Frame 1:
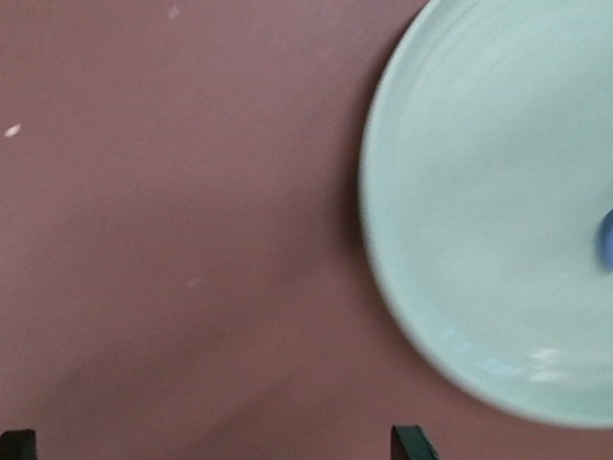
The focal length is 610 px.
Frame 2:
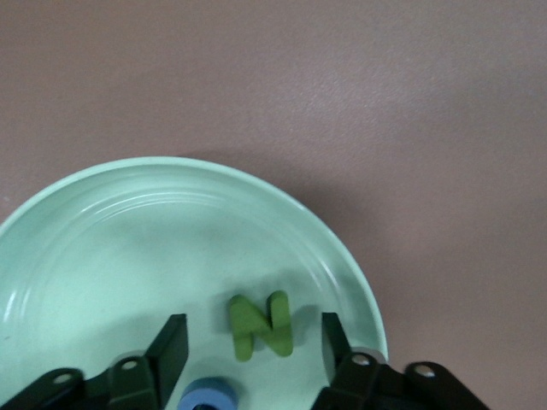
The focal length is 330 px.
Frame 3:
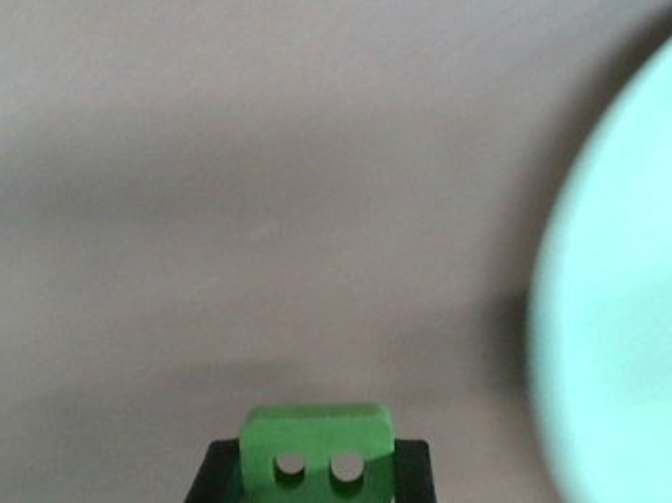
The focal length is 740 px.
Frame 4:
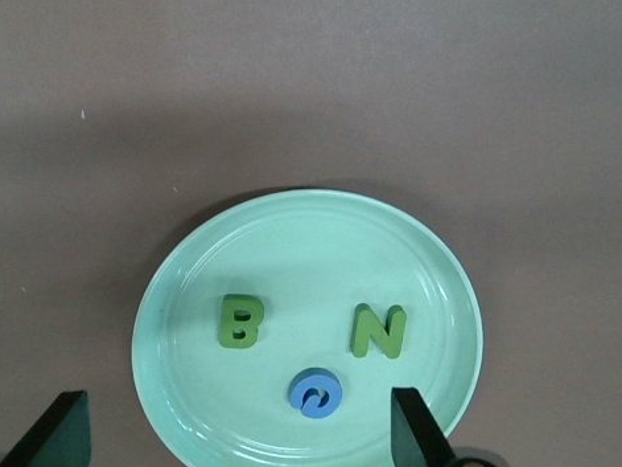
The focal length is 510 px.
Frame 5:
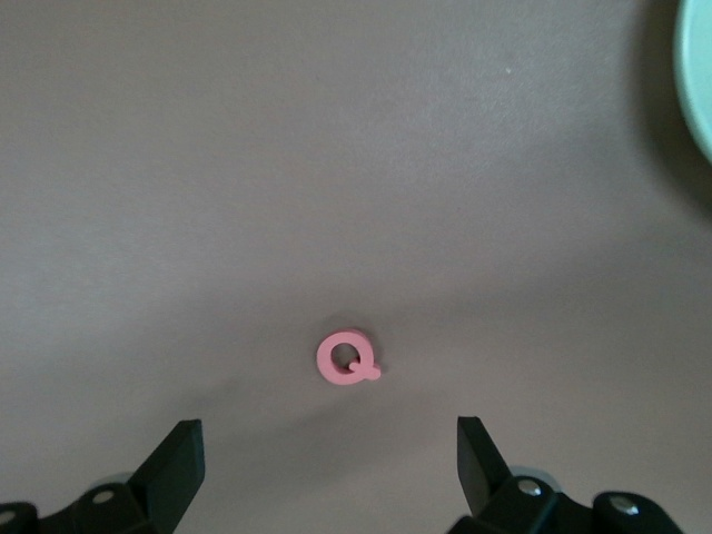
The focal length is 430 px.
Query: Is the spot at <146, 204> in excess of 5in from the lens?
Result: yep
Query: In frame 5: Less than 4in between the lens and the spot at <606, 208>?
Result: nope
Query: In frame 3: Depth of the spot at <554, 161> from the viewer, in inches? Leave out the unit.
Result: 7.8
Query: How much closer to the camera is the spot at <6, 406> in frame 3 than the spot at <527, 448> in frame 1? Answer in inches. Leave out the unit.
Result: 2.3
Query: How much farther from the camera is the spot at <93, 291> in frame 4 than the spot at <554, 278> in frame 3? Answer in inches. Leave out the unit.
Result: 4.6
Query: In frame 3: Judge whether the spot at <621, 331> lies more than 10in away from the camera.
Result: nope
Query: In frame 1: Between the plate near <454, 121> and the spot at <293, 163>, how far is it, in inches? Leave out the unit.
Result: 2.7
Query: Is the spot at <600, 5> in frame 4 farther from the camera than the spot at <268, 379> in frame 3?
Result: yep
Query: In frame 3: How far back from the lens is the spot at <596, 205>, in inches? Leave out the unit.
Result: 7.2
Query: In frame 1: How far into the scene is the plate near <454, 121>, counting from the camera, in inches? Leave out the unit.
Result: 9.9
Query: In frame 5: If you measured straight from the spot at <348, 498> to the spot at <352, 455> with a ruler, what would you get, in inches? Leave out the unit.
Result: 1.2
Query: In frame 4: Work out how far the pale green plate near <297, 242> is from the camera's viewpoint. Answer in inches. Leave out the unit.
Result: 11.5
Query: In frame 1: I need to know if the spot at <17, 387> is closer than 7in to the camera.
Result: nope
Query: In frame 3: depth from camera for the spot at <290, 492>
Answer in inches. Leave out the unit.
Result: 5.9
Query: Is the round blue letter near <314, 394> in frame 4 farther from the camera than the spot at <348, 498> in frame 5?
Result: yep
